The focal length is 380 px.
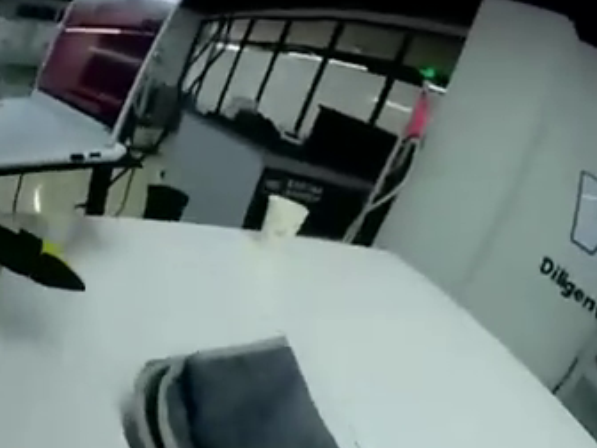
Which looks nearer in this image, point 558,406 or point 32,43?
point 558,406

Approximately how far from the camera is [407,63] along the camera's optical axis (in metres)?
3.451

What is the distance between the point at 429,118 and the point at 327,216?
1.030m

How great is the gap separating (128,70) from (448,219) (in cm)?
235.9

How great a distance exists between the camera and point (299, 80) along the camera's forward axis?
4.505 m

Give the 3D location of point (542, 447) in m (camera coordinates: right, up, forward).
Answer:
(0.416, -0.323, 0.436)

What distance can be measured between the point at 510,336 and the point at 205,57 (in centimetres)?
611.0

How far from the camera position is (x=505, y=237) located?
224.1cm

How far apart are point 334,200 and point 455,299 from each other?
1.067 meters

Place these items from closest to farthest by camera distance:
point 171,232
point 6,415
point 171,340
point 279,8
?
point 6,415 → point 171,340 → point 171,232 → point 279,8

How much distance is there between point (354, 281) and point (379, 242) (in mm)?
2108

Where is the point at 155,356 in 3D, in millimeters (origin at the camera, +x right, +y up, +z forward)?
(-131, -119, 312)

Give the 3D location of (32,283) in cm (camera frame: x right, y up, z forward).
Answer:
(-27.9, -5.0, 32.2)

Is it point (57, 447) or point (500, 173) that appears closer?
point (57, 447)

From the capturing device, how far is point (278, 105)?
4.726m

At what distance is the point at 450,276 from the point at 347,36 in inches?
119.75

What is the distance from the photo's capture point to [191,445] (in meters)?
0.207

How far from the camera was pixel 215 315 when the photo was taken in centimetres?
41.5

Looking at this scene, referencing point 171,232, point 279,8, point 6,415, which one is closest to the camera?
point 6,415

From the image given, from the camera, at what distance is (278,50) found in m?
4.862

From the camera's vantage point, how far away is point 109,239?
48.0 cm

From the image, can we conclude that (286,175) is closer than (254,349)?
No

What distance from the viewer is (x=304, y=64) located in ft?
14.643
